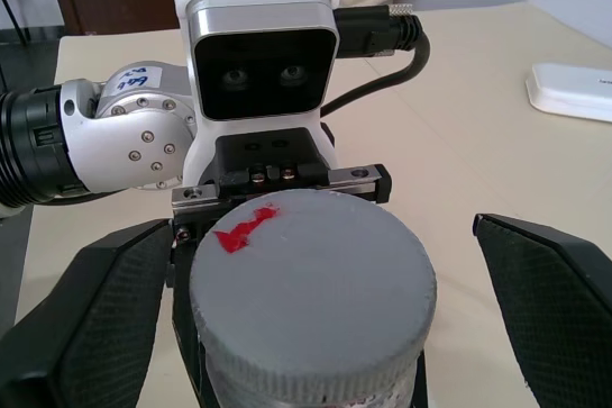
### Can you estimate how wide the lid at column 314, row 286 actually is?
That'd be about 4.4 cm.

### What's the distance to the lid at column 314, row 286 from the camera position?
That's 7.8 cm.

